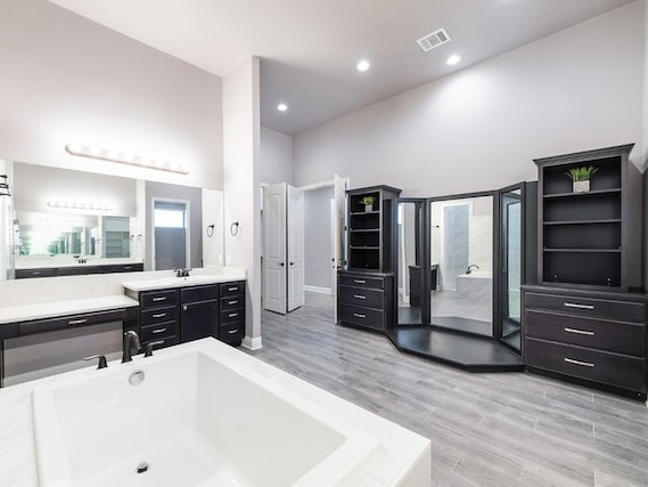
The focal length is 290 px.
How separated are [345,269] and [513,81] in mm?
3118

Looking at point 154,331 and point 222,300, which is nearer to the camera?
point 154,331

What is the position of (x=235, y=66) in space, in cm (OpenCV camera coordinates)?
(-113, -223, 358)

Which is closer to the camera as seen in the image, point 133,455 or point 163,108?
point 133,455

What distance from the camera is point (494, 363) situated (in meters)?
2.87

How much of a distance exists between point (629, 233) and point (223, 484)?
3.54 metres

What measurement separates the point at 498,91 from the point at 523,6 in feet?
2.94

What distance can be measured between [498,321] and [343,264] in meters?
2.13

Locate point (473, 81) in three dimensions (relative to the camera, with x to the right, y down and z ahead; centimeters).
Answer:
(190, -207, 374)

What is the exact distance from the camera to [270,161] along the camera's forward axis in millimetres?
5675

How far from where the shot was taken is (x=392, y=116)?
4525 millimetres

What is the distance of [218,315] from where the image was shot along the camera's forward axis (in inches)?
127

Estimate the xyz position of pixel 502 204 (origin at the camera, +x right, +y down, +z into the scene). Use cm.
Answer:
(209, -46, 345)

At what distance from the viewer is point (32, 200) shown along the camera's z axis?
2.47m

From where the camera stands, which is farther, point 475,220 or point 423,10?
point 475,220

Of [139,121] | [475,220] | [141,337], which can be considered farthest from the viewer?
[475,220]

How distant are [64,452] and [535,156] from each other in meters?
4.39

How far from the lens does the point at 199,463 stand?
159cm

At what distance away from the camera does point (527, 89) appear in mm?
3350

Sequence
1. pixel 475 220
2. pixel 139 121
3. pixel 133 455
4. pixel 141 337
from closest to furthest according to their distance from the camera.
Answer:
pixel 133 455, pixel 141 337, pixel 139 121, pixel 475 220

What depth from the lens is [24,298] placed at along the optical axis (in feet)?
7.79

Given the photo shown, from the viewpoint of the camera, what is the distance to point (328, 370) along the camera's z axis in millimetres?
2881

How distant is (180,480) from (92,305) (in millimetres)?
1762
